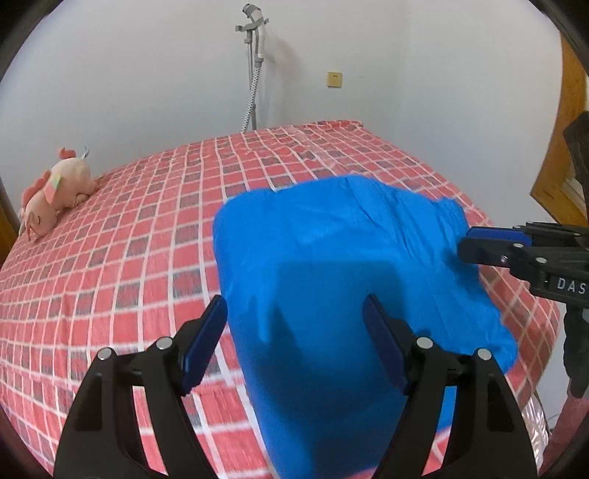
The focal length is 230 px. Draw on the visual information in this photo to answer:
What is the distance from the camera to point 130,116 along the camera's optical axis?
75.1 cm

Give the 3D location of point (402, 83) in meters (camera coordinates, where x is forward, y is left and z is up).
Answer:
(1.054, -0.680, 1.010)

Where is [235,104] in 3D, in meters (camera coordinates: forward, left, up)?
(0.925, 0.291, 0.675)

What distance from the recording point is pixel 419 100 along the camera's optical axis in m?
1.010

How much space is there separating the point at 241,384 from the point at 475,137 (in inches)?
51.45

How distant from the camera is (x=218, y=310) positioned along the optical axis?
0.101 metres

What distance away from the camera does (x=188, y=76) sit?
0.745 metres

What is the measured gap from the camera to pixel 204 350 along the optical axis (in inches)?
3.09

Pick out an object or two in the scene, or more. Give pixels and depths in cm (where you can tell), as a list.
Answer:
- red checked bed (129, 240): 32.1 cm
- blue puffy jacket (350, 258)
- hose (255, 74): 73.1 cm
- pink plush toy (55, 184)

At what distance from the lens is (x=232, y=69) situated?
0.796m

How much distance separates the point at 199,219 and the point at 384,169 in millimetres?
428

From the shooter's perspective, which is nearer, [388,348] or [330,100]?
[388,348]

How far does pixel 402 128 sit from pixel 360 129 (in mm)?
765

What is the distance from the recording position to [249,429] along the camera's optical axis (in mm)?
149

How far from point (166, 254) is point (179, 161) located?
37.7 cm

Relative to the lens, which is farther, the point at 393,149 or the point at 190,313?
the point at 393,149

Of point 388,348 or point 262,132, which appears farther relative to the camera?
point 262,132

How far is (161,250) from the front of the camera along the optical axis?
12.01 inches
